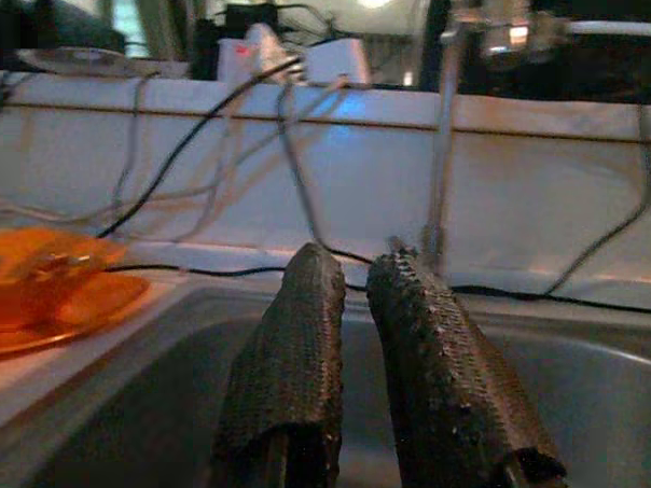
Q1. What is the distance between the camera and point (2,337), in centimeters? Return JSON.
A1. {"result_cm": 34.1}

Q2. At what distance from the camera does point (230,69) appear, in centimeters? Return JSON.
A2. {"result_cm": 55.1}

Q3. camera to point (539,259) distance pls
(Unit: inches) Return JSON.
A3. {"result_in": 20.3}

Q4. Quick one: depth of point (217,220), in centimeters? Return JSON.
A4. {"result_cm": 54.2}

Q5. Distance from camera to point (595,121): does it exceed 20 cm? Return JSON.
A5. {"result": true}

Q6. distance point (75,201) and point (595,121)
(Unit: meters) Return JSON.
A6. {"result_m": 0.624}

